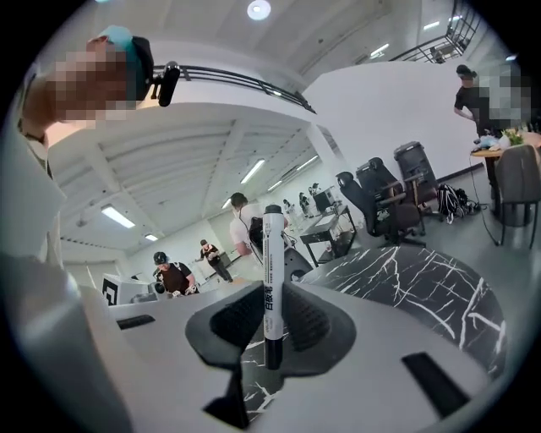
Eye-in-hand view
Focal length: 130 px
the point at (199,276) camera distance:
495 centimeters
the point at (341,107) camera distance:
247 centimeters
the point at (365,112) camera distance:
213 centimeters
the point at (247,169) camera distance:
391 centimeters
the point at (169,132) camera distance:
122 centimeters
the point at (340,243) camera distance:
216 centimeters
